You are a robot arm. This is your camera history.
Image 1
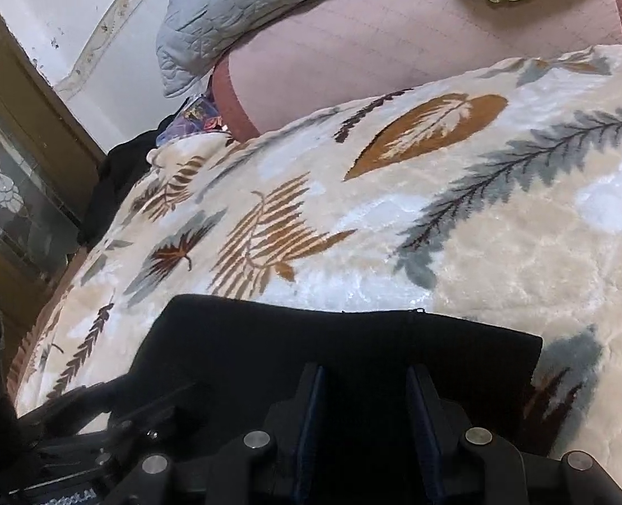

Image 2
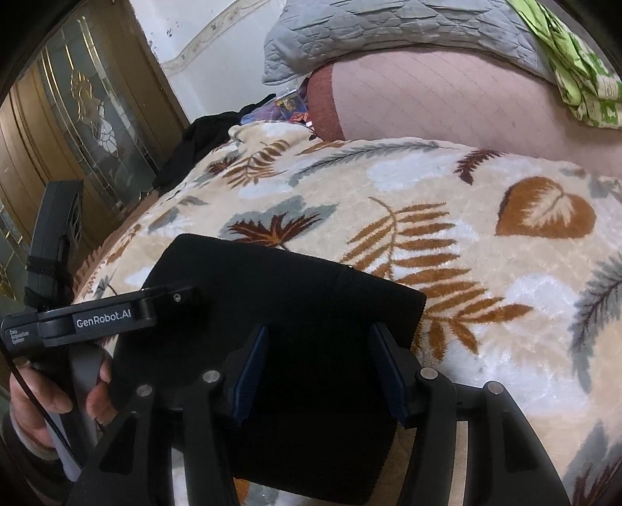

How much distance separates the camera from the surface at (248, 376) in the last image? 3.2 inches
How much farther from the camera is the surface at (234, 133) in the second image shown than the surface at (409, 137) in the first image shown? 9.9 inches
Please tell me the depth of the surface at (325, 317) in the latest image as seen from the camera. 5.0 inches
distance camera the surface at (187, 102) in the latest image 34.2 inches
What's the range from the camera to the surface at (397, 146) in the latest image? 12.6 inches
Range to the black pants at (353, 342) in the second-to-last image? 5.1 inches
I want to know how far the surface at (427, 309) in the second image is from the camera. 5.8 inches
